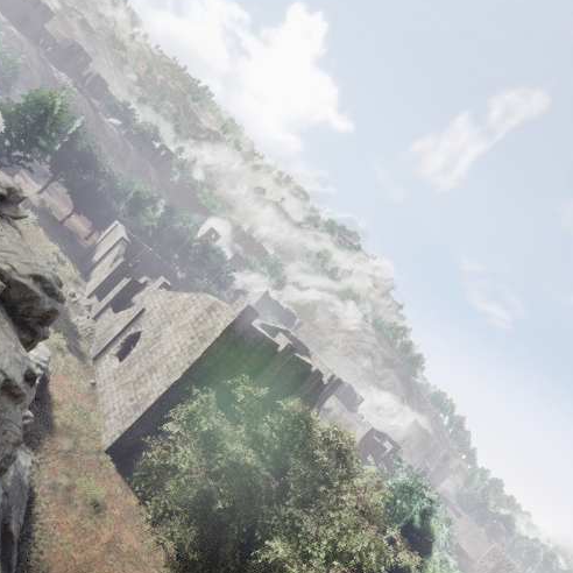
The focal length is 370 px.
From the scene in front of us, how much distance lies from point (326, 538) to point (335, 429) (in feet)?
30.3

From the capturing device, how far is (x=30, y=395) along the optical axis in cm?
843

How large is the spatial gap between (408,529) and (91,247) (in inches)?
1710

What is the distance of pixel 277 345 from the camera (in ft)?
87.5

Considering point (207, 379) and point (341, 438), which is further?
point (207, 379)

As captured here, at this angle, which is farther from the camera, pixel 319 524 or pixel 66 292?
pixel 66 292

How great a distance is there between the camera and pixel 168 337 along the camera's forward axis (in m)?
26.6

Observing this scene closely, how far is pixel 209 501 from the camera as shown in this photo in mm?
12402

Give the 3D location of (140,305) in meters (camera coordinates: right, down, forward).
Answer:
(-12.26, 1.54, 30.43)

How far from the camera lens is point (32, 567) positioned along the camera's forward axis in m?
14.2

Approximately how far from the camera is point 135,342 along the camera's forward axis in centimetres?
2911

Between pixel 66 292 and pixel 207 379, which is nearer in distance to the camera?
pixel 207 379

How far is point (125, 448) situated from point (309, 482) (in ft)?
46.4

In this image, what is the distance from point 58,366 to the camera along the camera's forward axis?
2515 centimetres

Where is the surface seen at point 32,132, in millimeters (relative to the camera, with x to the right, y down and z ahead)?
(-22500, -13620, 30635)

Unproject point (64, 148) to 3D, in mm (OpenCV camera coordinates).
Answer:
(-29542, -18344, 46524)

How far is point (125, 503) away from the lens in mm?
21162

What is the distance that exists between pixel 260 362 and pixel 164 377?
656 centimetres

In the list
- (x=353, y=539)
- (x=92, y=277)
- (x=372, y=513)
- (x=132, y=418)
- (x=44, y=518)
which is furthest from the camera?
(x=92, y=277)

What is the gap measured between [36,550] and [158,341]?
13661 millimetres

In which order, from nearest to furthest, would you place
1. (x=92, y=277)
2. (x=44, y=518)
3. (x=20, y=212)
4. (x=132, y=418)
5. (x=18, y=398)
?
(x=18, y=398) → (x=20, y=212) → (x=44, y=518) → (x=132, y=418) → (x=92, y=277)

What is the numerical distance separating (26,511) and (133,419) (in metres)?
7.75

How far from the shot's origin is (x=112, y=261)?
1558 inches
